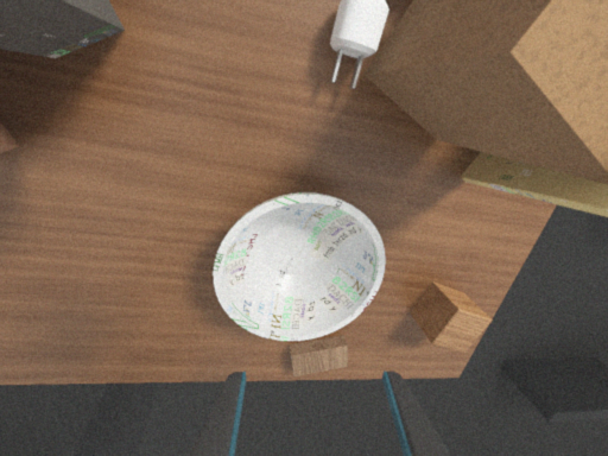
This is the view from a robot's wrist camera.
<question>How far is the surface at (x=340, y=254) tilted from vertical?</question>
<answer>46 deg</answer>
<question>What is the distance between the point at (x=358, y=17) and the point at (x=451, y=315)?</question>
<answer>0.222 metres</answer>
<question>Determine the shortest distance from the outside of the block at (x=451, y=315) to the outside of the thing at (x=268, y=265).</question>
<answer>0.082 metres</answer>
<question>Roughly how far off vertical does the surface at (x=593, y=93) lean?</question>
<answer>90 deg</answer>
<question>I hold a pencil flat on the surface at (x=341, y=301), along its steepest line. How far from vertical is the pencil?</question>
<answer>28 deg</answer>
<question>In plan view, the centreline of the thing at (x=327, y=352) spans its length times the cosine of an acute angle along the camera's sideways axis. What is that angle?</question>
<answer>4 deg</answer>
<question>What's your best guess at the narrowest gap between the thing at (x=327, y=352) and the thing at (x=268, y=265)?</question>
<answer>0.057 metres</answer>
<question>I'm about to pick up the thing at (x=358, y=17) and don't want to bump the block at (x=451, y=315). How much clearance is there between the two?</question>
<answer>0.186 metres</answer>
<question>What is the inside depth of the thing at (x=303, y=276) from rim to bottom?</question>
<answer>0.038 metres</answer>
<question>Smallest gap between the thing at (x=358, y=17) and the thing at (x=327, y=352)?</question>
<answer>0.214 metres</answer>
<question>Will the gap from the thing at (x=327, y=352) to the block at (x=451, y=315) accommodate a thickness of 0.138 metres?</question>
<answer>No</answer>
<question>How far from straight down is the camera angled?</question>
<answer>27 deg</answer>
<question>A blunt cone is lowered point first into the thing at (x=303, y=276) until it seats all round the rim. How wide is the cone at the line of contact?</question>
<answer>0.102 metres</answer>
